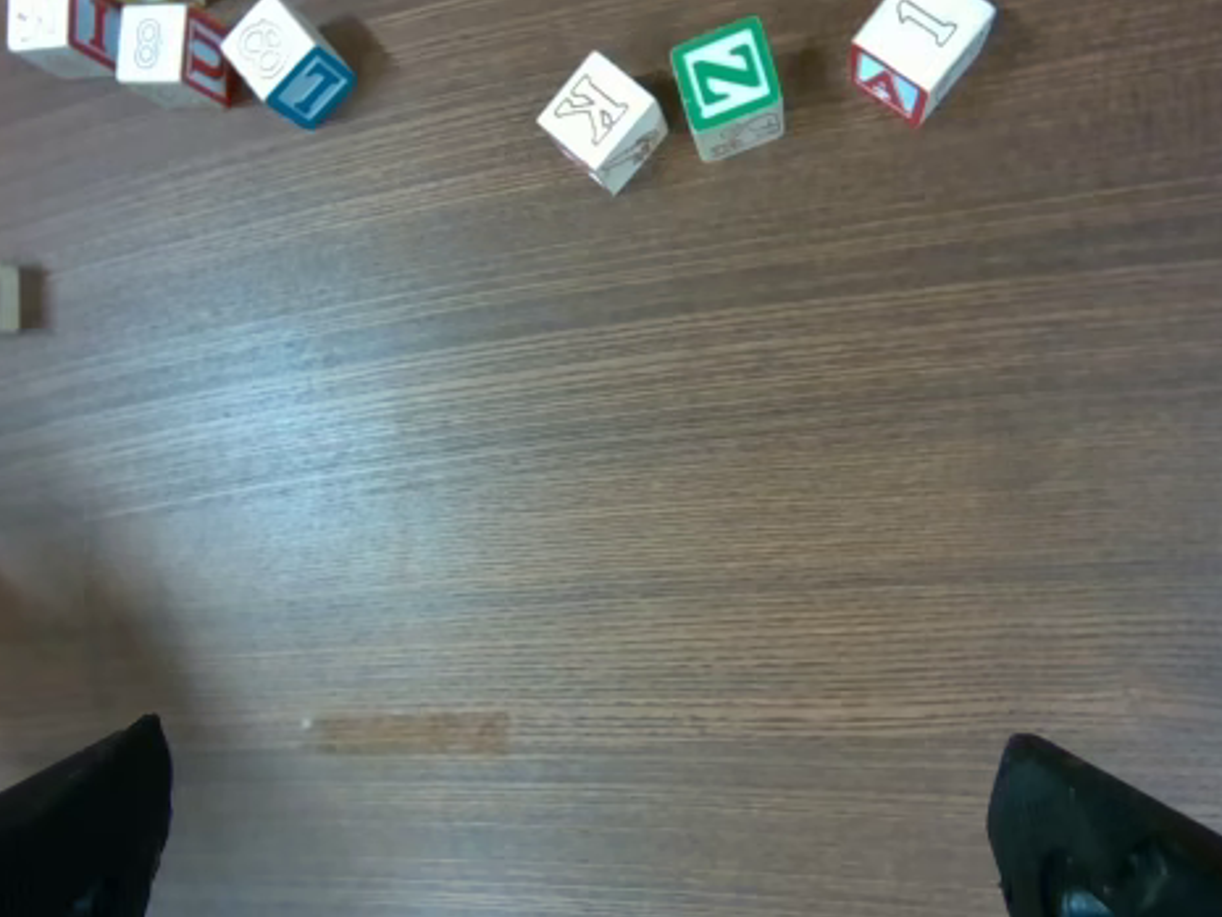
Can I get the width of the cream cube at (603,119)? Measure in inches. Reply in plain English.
It measures about 1.5 inches.
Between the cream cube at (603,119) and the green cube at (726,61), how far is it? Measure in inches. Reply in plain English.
Looks like 1.7 inches.
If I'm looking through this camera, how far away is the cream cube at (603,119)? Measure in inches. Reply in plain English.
Approximately 11.0 inches.
